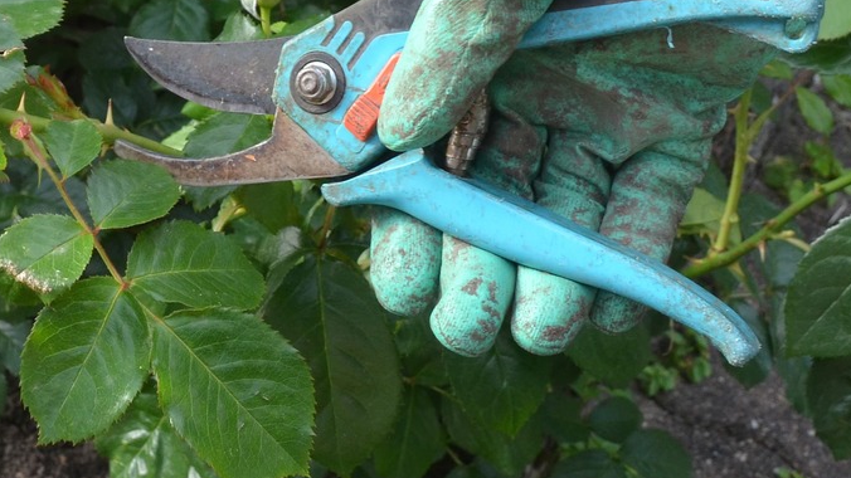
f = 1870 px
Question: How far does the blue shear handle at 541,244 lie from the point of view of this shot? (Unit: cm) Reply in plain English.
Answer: Depth: 50.3 cm.

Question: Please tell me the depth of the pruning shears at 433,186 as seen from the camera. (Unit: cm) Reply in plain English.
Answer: I'd say 51.7 cm.

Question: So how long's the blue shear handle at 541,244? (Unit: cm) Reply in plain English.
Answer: That's around 12.3 cm.

